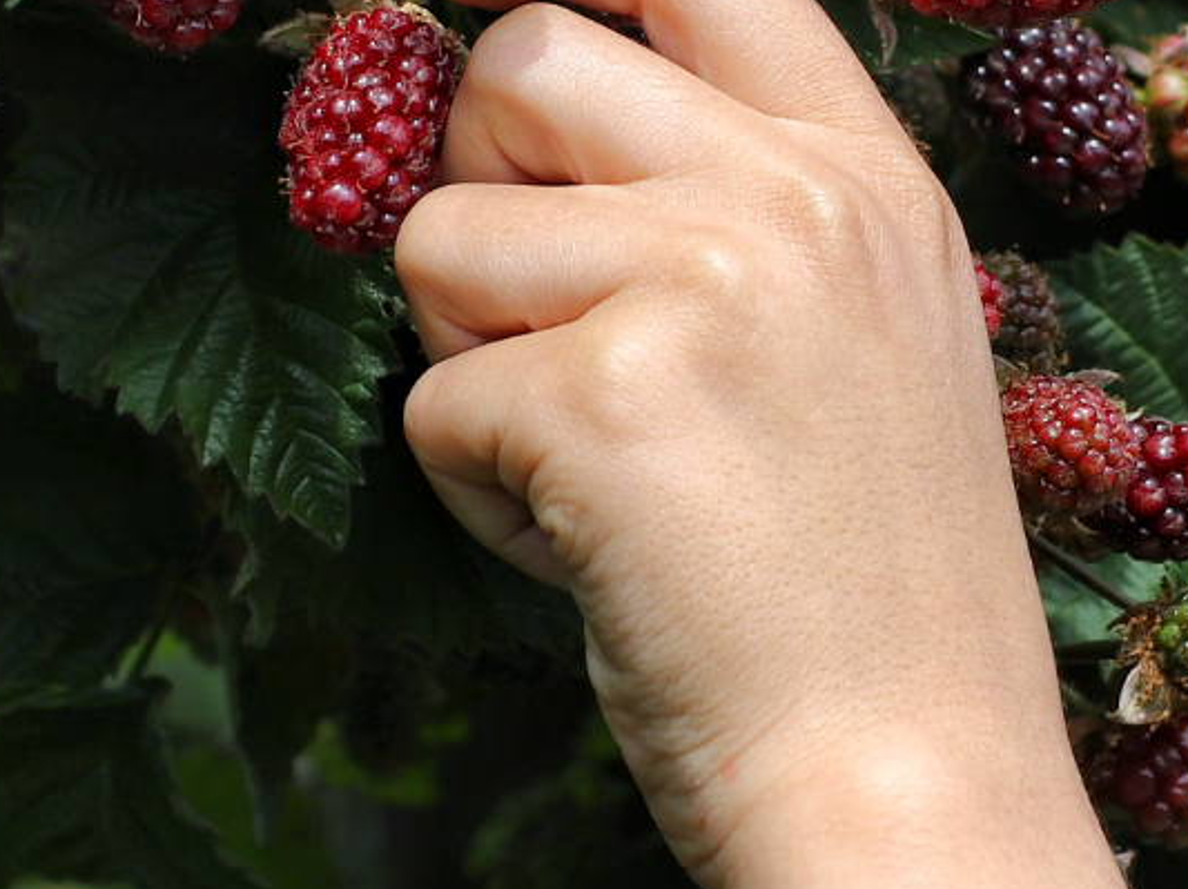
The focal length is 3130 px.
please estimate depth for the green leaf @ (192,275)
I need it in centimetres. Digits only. 44.3
